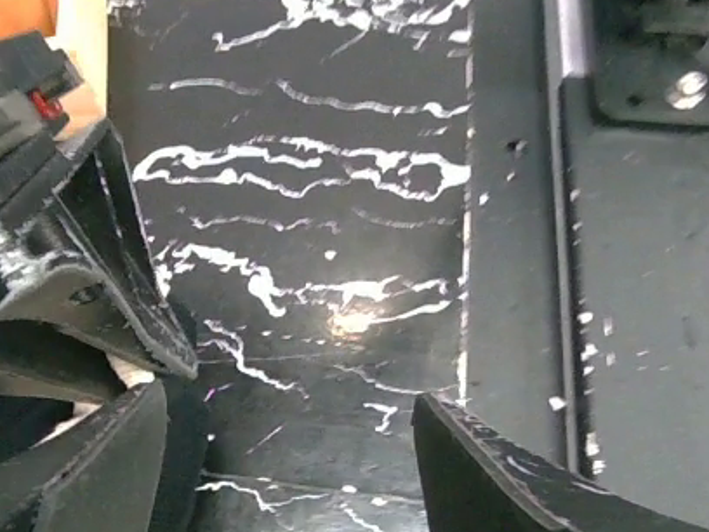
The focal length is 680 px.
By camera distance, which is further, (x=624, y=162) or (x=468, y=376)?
(x=624, y=162)

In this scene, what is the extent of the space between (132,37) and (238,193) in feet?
0.378

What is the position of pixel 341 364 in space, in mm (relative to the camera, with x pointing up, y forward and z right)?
(-36, 248, -5)

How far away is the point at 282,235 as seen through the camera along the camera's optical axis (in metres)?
0.277

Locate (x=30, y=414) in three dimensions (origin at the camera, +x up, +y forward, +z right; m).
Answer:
(-0.050, 0.219, -0.111)

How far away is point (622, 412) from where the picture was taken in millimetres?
239

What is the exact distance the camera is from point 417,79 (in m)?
0.324

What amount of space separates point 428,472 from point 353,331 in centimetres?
11.7

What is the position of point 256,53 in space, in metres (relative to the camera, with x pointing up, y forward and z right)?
(0.102, 0.333, -0.048)

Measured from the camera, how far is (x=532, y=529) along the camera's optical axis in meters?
0.082

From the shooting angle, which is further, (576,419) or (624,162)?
(624,162)

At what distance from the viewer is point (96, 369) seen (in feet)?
0.626

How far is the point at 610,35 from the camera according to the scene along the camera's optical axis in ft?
1.064

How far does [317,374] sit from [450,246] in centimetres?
7.6

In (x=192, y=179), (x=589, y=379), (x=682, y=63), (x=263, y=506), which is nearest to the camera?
(x=263, y=506)

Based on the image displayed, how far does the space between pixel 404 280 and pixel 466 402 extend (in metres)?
0.053

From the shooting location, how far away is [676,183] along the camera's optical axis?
290 mm

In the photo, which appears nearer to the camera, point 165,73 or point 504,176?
point 504,176

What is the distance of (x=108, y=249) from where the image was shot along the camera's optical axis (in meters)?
0.171

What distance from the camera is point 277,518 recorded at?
218 mm

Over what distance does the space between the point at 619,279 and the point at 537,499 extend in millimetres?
197

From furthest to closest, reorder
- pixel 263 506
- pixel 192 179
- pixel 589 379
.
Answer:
pixel 192 179 → pixel 589 379 → pixel 263 506

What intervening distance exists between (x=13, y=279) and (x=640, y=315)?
8.86 inches
